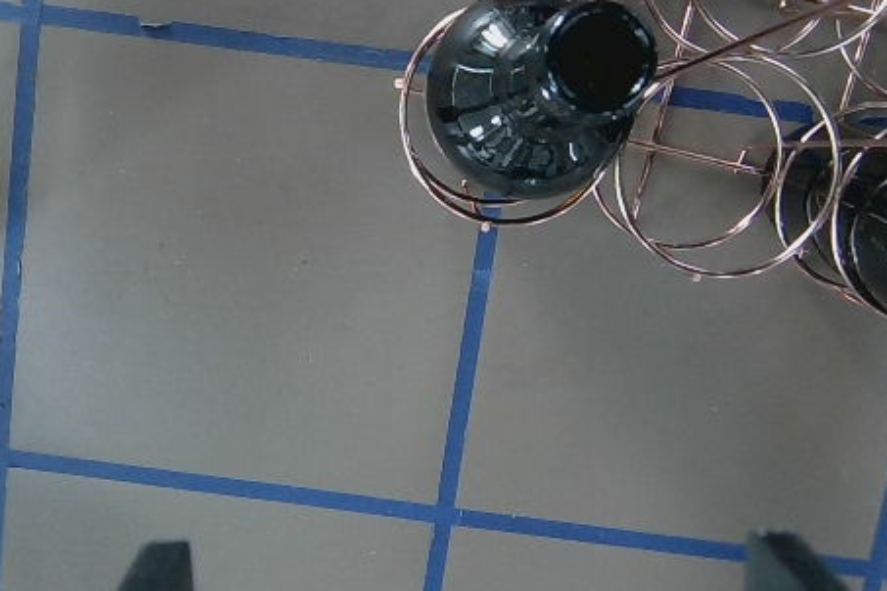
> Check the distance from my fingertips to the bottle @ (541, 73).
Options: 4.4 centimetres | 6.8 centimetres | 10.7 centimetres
10.7 centimetres
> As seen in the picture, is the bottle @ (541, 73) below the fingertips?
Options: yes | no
no
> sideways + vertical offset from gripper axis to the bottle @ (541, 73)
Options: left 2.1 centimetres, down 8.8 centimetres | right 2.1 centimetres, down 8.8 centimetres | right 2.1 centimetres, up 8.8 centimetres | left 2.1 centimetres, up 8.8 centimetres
right 2.1 centimetres, up 8.8 centimetres
